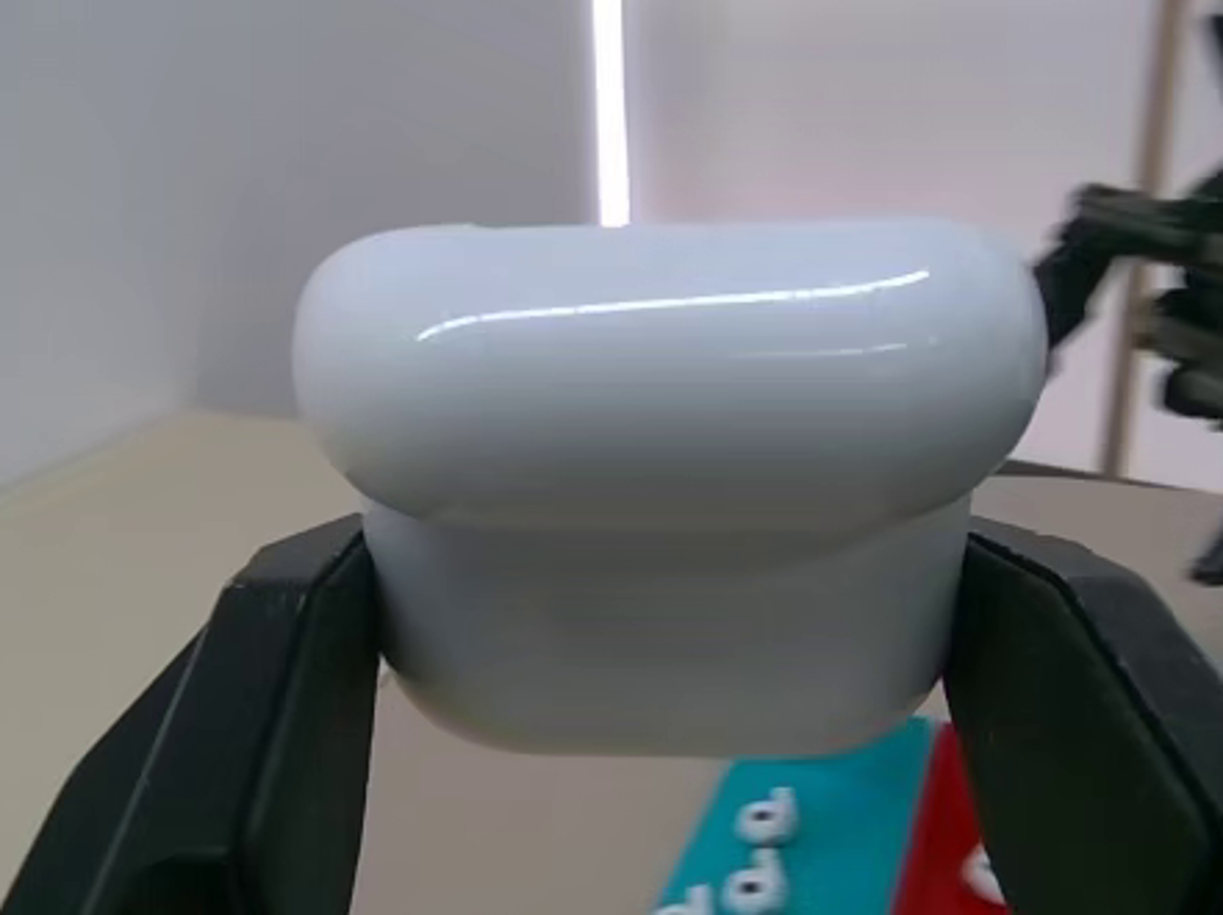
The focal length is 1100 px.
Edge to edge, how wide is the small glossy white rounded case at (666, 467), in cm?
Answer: 4.3 centimeters
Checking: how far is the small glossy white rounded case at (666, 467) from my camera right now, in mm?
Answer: 75 millimeters
